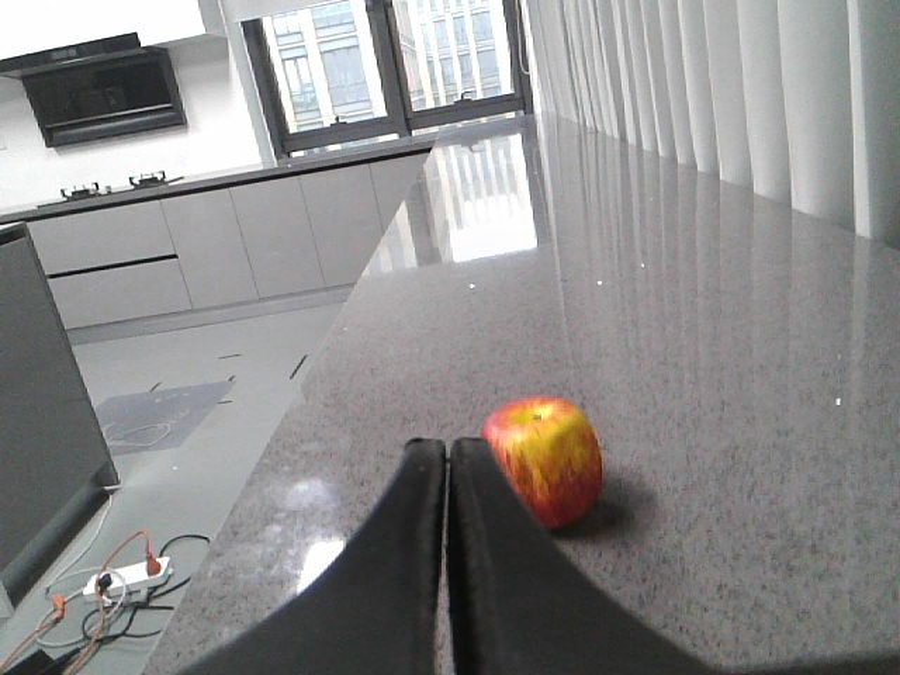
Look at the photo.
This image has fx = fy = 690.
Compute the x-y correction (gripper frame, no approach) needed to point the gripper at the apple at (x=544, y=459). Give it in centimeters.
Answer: Move 5.7 cm right and 14.4 cm down.
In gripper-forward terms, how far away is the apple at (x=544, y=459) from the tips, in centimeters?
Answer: Approx. 23.2 cm.
